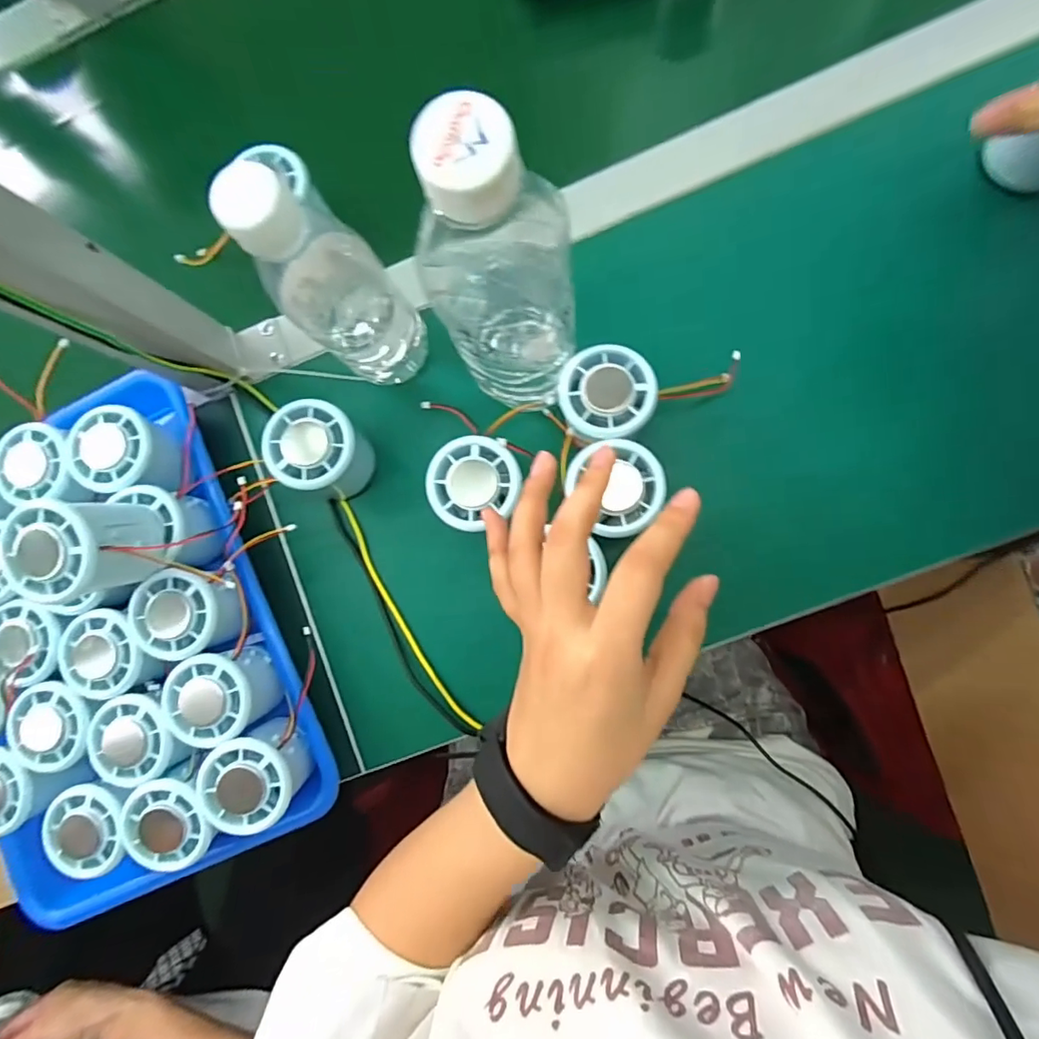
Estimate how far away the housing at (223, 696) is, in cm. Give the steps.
Endpoints: (166, 720), (274, 668)
Actual size ≈ 7.9 cm
Size in pixels = √((274 − 166)² + (720 − 668)²) = 120 px
Focal length ≈ 550 px
Distance from the camera = focal length × actual size ÷ size in pixels = 550 × 7.9 ÷ 120 = 36.2 cm
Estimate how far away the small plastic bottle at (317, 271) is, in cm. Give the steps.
Endpoints: (216, 174), (416, 374)
Actual size ≈ 16.1 cm
Size in pixels = √((416 − 216)² + (374 − 174)²) = 283 px
Distance from the camera = focal length × actual size ÷ size in pixels = 550 × 16.1 ÷ 283 = 31.3 cm
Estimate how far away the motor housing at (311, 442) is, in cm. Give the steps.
Endpoints: (261, 451), (374, 452)
Actual size ≈ 7.6 cm
Size in pixels = √((374 − 261)² + (452 − 451)²) = 113 px
Distance from the camera = focal length × actual size ÷ size in pixels = 550 × 7.6 ÷ 113 = 37.0 cm
